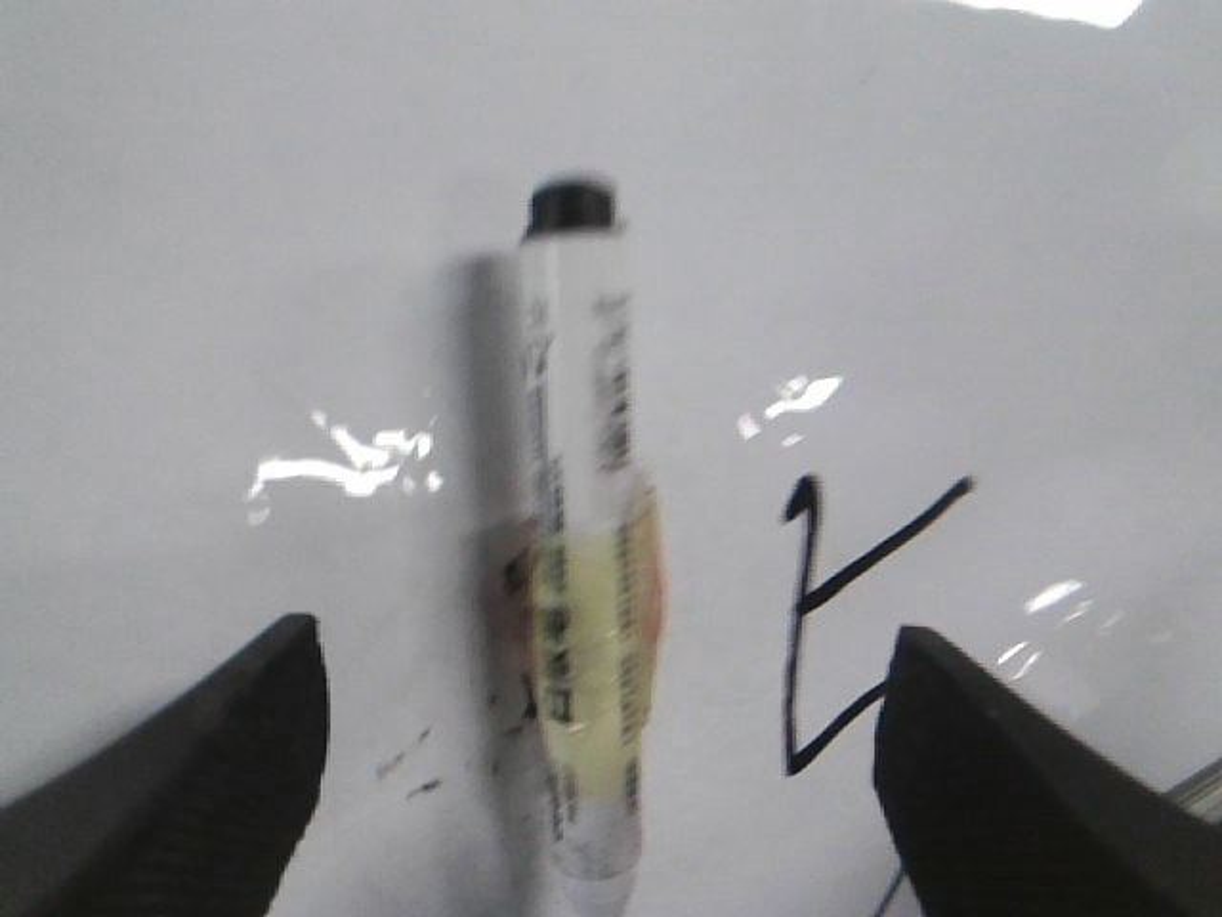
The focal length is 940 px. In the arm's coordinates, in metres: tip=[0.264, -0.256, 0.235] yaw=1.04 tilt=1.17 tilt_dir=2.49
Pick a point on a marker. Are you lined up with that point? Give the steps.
Marker: pixel (577, 575)
Spot straight below the gripper: (472, 892)
Error right in the image ≈ -0.002 m
Error up in the image ≈ 0.022 m
Image right, in the arm's axes = (cos(yaw), sin(yaw)) = (cos(1.04), sin(1.04)) = (0.506, 0.862)
Image up, in the arm's axes = (-sin(yaw), cos(yaw)) = (-0.862, 0.506)
Move = error right × image right + error up × image up = -0.002 × (0.506, 0.862) + 0.022 × (-0.862, 0.506) = (-0.020, 0.009) m
Target = tip + move = (0.264, -0.256) + (-0.020, 0.009) = (0.244, -0.247) m
Distance to move = √((-0.020)² + 0.009²) = 0.022 m
Lined up (within 0.02 m)? 0.022 ≥ 0.02, so no
